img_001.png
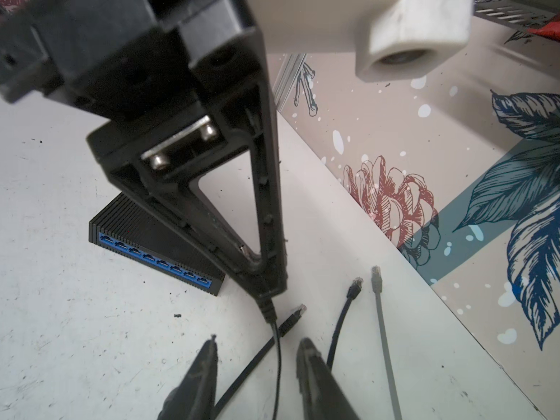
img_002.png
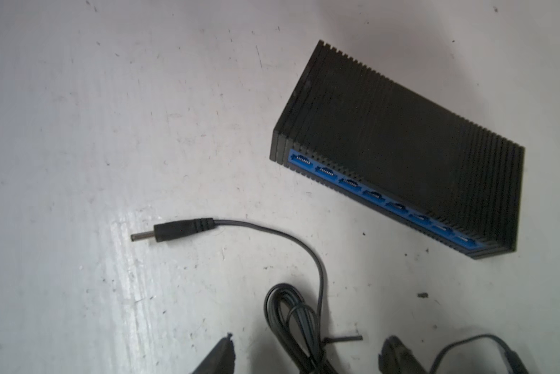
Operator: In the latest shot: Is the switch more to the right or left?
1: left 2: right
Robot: 2: right
